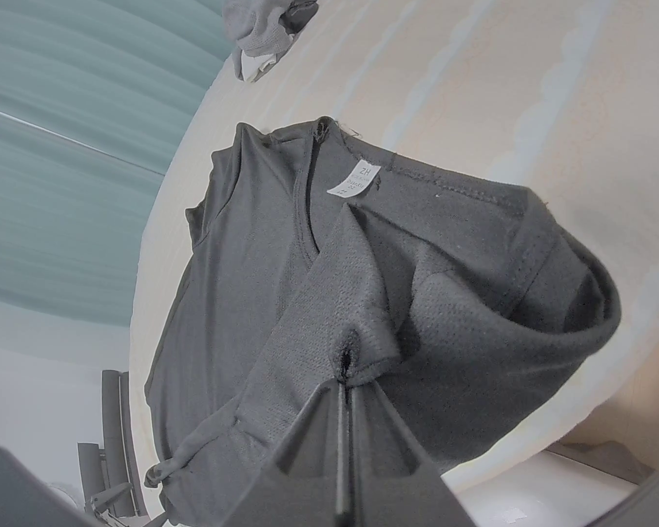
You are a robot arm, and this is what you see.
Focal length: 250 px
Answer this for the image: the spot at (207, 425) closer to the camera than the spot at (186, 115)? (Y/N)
Y.
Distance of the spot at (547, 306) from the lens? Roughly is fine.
Estimated at 7 centimeters.
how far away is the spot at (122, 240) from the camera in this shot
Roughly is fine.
I'd say 156 centimeters.
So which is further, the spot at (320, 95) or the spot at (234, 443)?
The spot at (320, 95) sits farther back.
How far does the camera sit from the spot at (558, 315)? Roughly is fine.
That's 7 centimeters.
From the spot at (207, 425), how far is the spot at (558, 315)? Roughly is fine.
Looks like 29 centimeters.
